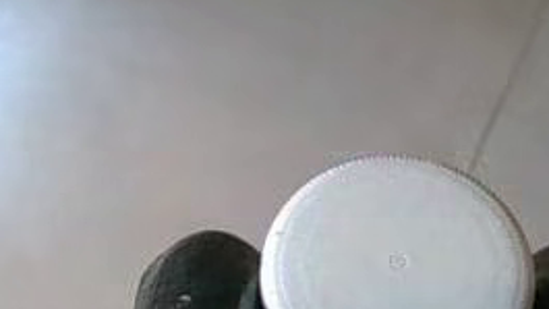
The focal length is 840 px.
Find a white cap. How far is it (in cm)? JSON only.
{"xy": [394, 272], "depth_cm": 8.3}
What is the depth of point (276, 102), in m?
0.669
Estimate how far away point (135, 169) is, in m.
0.708
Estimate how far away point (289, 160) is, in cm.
66.9
